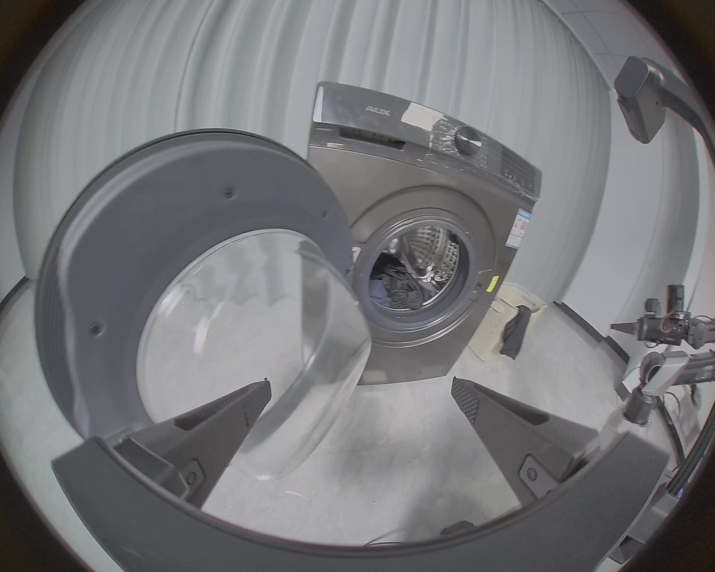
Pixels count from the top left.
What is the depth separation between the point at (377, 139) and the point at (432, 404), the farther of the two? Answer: Approx. 13.6 inches.
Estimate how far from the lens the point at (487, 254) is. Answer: Approx. 18.1 inches.
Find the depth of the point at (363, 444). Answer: Approx. 19.2 inches.
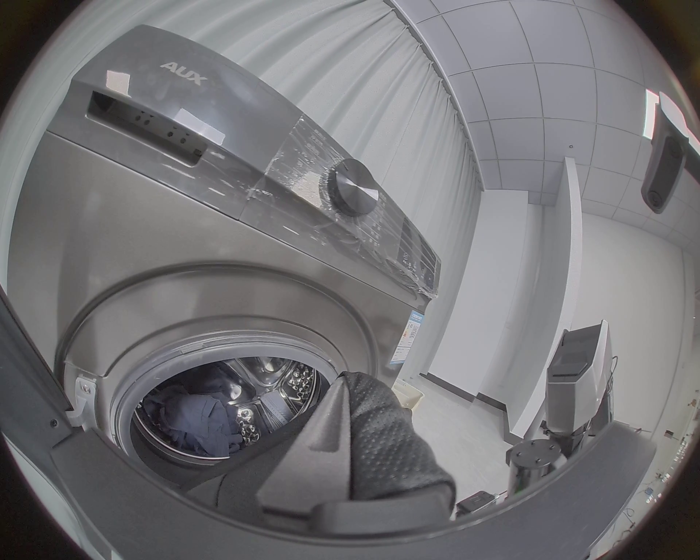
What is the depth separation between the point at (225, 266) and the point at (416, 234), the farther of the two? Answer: Approx. 6.4 inches.
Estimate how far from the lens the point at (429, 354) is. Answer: Approx. 88.0 inches.
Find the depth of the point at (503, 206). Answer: Approx. 84.5 inches.
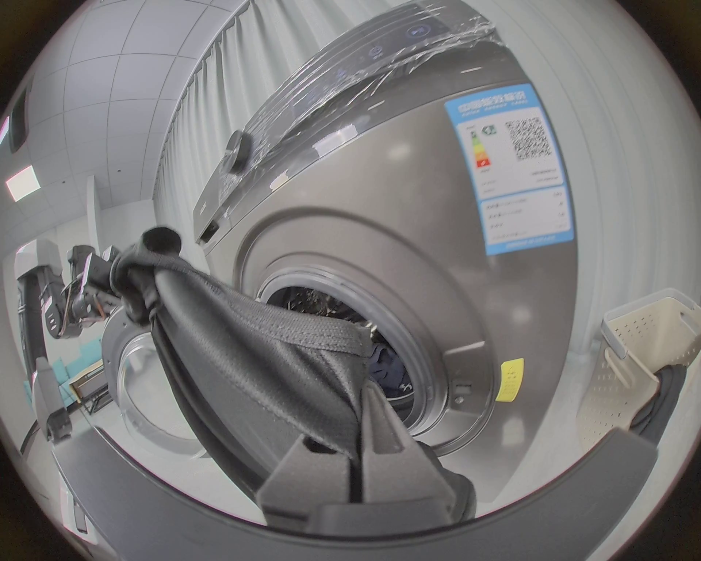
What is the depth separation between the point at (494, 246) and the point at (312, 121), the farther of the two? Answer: Approx. 1.0 inches.
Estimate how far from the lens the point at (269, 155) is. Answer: Approx. 6.7 inches.
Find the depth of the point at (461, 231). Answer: Approx. 4.7 inches.
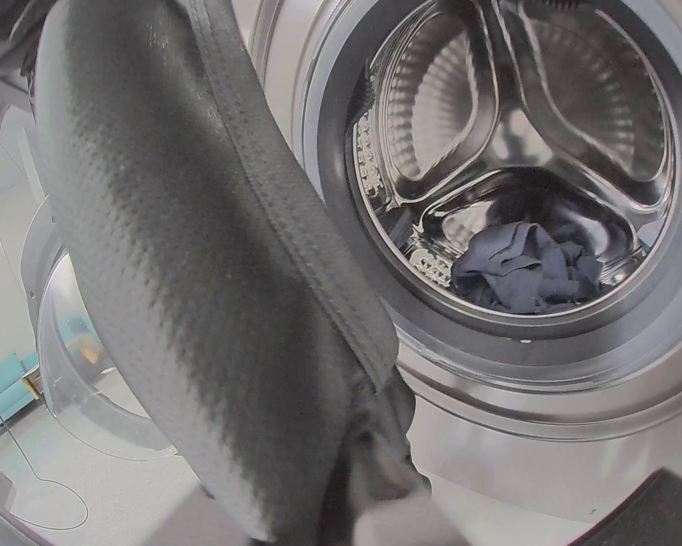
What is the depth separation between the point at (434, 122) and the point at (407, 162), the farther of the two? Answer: Approx. 2.9 inches.
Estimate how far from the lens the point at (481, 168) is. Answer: Approx. 14.8 inches.
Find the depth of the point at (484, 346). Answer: Approx. 9.5 inches.
